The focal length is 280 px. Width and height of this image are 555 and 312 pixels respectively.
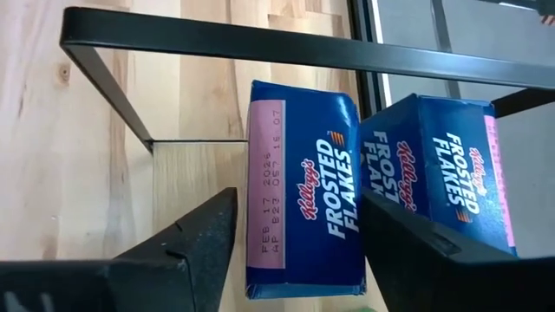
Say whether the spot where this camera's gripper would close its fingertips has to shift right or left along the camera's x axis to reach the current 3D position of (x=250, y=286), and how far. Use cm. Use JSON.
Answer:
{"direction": "left", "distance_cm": 1.8}

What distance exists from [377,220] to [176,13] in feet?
0.89

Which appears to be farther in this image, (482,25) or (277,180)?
(482,25)

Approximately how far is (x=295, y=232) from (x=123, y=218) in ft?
0.63

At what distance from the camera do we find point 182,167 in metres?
0.20

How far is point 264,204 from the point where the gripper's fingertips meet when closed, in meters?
0.02

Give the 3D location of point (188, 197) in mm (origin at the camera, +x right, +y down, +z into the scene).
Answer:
(-61, 29, 201)

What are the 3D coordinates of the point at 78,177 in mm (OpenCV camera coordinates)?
(-156, 17, 224)

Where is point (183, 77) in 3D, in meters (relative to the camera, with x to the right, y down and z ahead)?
(-0.084, -0.072, 0.261)

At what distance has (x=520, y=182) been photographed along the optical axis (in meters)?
1.51

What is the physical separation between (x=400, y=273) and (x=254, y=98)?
68mm

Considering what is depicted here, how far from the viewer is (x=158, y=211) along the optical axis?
0.20 meters

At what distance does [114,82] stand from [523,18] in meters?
2.51

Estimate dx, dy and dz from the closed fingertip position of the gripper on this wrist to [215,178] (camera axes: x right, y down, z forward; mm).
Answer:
(-54, -2, 99)

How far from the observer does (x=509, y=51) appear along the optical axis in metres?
1.70

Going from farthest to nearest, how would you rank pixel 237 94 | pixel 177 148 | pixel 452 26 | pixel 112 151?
1. pixel 452 26
2. pixel 237 94
3. pixel 112 151
4. pixel 177 148

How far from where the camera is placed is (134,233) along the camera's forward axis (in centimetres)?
22.8

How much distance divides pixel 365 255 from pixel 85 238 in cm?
21.7

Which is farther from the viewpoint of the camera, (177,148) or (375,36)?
(375,36)

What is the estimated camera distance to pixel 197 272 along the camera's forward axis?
6.6 centimetres

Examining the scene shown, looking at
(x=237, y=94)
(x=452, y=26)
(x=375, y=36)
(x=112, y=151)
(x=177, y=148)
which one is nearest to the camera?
(x=177, y=148)

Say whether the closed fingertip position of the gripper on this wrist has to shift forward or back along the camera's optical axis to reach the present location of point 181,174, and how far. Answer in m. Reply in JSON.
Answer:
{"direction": "forward", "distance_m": 0.093}

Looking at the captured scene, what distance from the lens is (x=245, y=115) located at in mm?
271

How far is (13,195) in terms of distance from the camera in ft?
0.69

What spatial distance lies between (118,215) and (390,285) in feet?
0.71

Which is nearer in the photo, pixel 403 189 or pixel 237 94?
pixel 403 189

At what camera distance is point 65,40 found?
2.82 inches
